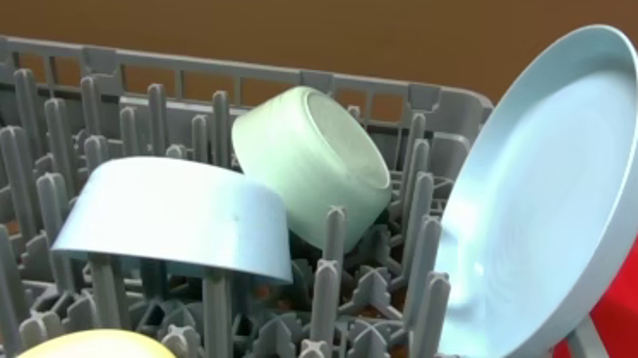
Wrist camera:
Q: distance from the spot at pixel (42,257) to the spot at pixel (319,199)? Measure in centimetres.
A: 17.5
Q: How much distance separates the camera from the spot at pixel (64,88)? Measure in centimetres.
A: 51.8
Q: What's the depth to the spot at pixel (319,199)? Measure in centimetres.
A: 32.8
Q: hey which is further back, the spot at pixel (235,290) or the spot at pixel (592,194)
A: spot at pixel (235,290)
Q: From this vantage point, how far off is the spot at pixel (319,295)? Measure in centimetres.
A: 25.6
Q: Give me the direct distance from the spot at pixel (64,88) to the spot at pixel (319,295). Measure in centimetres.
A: 36.9
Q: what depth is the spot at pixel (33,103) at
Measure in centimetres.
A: 49.3
